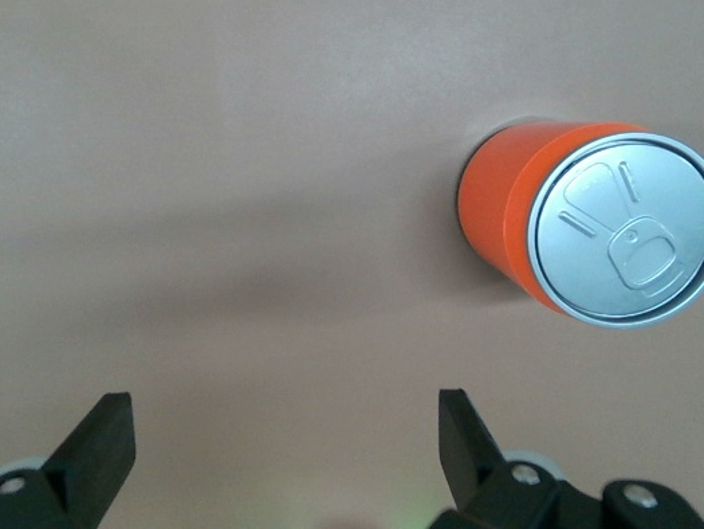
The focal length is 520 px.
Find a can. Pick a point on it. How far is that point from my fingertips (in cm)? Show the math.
Where the fingertips would meet: at (286, 398), depth ≈ 16.4 cm
Can: at (602, 216), depth ≈ 42.5 cm
Ahead = object depth - fingertip depth = 42.5 - 16.4 = 26.1 cm
Right of the fingertips ≈ 24.3 cm
Down from the fingertips ≈ -5.3 cm
Distance = sqrt(ahead^2 + right^2 + down^2) = sqrt(26.1^2 + 24.3^2 + (-5.3)^2) = 36.1 cm
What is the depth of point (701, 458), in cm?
67.1
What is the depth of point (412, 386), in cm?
66.2
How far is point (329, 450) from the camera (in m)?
0.678
